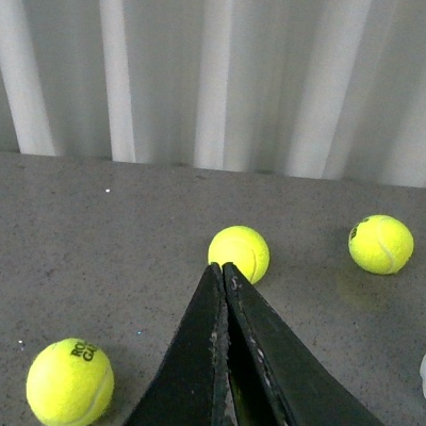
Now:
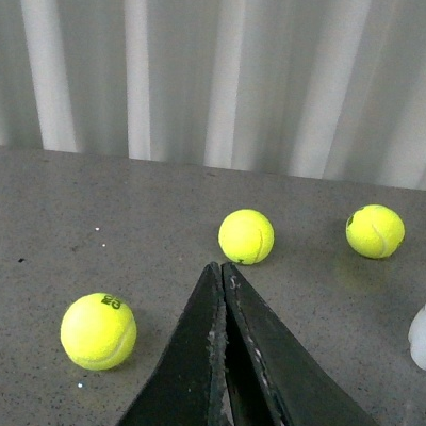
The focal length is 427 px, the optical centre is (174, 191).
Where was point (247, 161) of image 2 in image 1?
[240, 161]
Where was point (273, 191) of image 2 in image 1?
[268, 195]
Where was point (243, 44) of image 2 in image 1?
[232, 35]
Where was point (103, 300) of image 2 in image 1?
[74, 351]
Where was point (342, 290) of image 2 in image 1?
[345, 314]
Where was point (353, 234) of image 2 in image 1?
[356, 249]
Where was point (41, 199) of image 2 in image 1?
[14, 213]
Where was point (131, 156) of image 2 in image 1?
[115, 158]
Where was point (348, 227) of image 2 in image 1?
[351, 240]
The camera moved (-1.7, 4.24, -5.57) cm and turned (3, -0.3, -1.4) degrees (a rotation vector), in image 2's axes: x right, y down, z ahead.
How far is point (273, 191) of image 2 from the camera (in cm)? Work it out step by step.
Same point in image 1: (268, 195)
Lens distortion: small
With the camera's turn undone = (268, 195) rotated by (-3, 0.3, 1.4) degrees = (270, 220)
Shift in y = 220 - 191 = 29 px
Pixels from centre = 220 - 191 = 29 px
Depth = (focal length * move down - pixels from centre * move ahead) / shift = (427 * 4.24 - 29 * (-5.57)) / 29 = (1810.48 - (-161.53)) / 29 = 1972.01 / 29 = 68.0 cm
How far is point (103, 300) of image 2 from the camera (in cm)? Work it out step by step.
Same point in image 1: (74, 351)
Lens distortion: small
With the camera's turn undone = (74, 351) rotated by (-3, 0.3, 1.4) degrees = (70, 374)
Shift in y = 374 - 300 = 74 px
Pixels from centre = 374 - 191 = 183 px
Depth = (focal length * move down - pixels from centre * move ahead) / shift = (427 * 4.24 - 183 * (-5.57)) / 74 = (1810.48 - (-1019.31)) / 74 = 2829.79 / 74 = 38.2 cm
